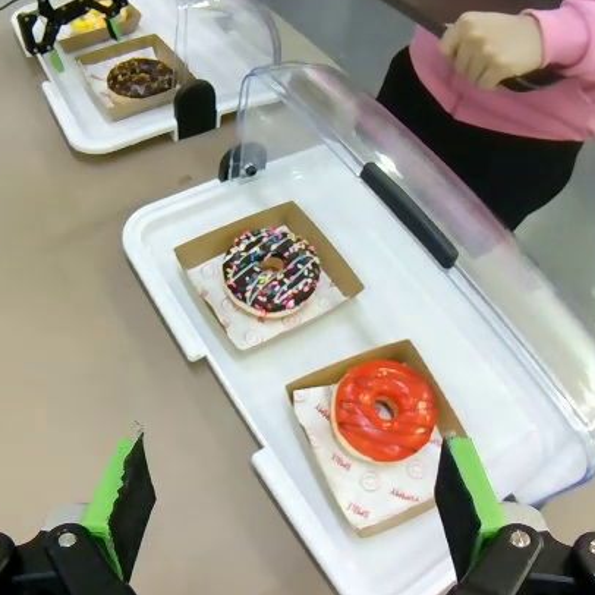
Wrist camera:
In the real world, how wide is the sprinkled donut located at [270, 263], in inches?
4 inches.
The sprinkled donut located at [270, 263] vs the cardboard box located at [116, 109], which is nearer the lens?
The sprinkled donut.
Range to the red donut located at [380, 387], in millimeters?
448 millimeters.
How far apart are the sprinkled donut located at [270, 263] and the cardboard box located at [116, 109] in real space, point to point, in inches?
12 inches.
